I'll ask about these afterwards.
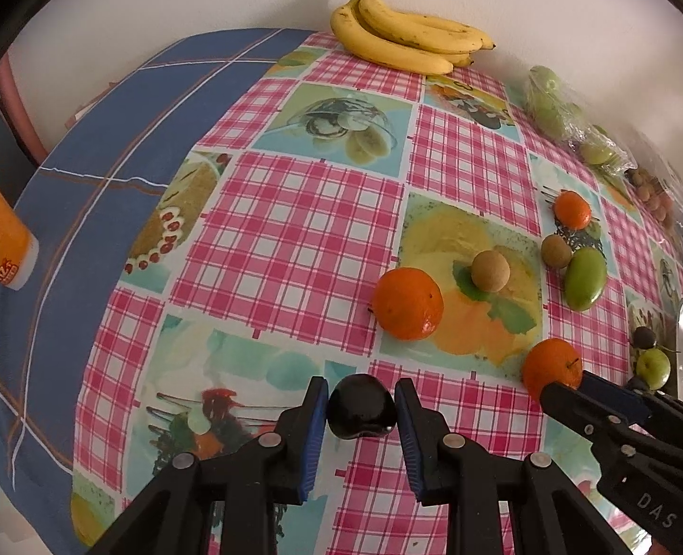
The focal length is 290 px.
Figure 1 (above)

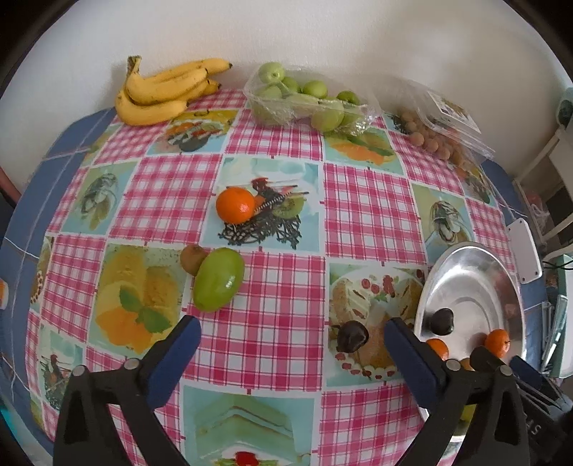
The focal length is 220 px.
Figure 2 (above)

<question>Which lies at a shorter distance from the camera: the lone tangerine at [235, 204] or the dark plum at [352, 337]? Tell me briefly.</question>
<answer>the dark plum</answer>
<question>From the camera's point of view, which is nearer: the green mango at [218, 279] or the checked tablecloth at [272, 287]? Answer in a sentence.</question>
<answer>The nearer one is the green mango.</answer>
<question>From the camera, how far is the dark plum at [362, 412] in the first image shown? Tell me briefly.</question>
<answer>99 millimetres or so.</answer>
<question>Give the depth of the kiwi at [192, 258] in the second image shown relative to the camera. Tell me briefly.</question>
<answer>Roughly 173 millimetres.</answer>
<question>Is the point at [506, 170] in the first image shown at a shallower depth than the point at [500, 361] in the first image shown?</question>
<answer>no</answer>
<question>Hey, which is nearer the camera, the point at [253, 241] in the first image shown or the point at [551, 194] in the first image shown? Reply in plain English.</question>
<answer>The point at [253, 241] in the first image shown, by the look of it.</answer>
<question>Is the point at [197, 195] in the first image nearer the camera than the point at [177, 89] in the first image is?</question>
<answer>yes</answer>
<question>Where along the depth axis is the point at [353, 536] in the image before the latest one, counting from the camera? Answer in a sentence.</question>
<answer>The depth is 104 millimetres.</answer>
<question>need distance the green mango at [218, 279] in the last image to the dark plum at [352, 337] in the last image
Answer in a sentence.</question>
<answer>My estimate is 114 millimetres.</answer>
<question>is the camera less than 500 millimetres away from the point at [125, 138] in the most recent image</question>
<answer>yes</answer>
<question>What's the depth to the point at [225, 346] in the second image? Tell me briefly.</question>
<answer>Roughly 168 millimetres from the viewpoint.</answer>
